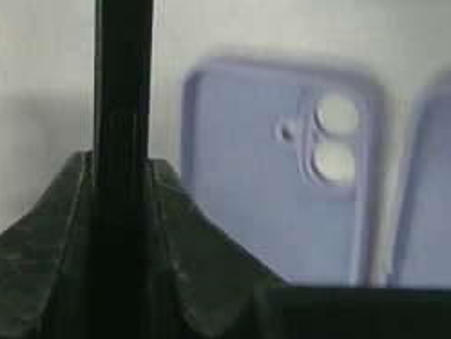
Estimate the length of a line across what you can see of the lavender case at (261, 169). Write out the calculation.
True size ≈ 7.6 cm
Edges: (181, 163), (374, 179)
Apparent size = √((374 − 181)² + (179 − 163)²) = 194 px
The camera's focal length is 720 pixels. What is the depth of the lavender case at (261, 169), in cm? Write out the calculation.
Depth = focal length × true size / apparent size = 720 × 7.6 / 194 = 28.2 cm
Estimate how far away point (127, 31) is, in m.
0.101
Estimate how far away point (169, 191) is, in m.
0.120
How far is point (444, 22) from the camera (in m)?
0.223
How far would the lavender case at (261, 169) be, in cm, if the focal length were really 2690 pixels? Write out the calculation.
Depth = focal length × true size / apparent size = 2690 × 7.6 / 194 = 105.4 cm
